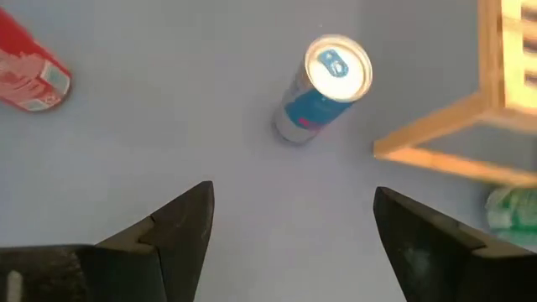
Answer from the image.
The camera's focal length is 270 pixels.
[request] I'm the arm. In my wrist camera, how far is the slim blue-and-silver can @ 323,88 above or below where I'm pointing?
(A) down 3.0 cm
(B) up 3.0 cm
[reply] (B)
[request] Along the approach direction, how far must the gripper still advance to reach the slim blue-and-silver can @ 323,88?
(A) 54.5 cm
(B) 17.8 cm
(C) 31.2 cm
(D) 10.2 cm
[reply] (D)
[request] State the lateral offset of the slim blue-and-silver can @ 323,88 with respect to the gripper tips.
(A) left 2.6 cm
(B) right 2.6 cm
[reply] (B)
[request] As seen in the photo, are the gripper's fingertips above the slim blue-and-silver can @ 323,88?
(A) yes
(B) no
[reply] (B)
